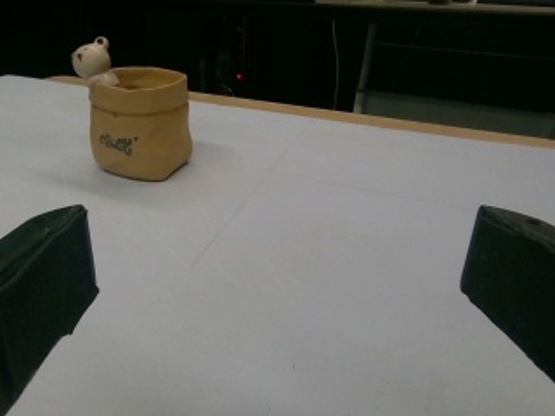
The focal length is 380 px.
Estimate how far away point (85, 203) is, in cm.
28.4
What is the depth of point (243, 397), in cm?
15.6
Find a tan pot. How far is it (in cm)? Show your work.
Position in the image: (139, 127)
Opposite edges: (90, 125), (187, 122)
Size in pixels = sqrt((187 - 90)^2 + (125 - 122)^2) = 97 px
Physical size: about 7.8 cm
Depth = focal length * physical size / size in pixels = 380 * 7.8 / 97 = 30.6 cm
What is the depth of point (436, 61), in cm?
152.2
